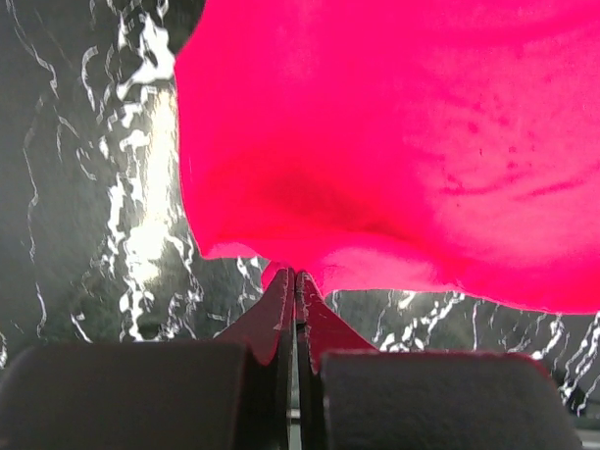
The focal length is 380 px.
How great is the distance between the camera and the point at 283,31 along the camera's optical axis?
0.27 m

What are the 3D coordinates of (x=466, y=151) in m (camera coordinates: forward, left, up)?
(0.320, -0.140, 0.062)

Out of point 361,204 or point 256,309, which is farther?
point 361,204

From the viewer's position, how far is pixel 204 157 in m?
0.30

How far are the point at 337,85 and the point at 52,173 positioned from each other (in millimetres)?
226

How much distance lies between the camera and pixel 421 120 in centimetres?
30.6

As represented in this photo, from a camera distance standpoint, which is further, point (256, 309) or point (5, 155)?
point (5, 155)

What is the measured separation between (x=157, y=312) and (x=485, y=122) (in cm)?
32.6

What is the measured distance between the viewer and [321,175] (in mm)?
313

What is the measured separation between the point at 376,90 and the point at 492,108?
10.0 cm

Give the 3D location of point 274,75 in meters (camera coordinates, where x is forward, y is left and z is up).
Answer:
(0.281, 0.019, 0.109)

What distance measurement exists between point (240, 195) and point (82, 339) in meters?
0.20

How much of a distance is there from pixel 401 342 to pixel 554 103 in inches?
10.10

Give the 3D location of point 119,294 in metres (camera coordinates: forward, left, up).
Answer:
(0.331, 0.157, -0.061)

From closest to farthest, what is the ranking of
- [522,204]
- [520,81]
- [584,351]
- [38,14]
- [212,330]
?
[212,330] → [38,14] → [520,81] → [522,204] → [584,351]

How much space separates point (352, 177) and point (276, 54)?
0.11m

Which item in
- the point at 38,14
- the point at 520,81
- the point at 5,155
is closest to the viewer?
the point at 38,14

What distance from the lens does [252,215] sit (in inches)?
12.32

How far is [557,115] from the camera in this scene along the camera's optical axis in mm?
319

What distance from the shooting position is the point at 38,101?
27.1 cm

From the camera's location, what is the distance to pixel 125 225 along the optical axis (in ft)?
1.02

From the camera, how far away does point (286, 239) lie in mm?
318

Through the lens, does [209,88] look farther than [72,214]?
No
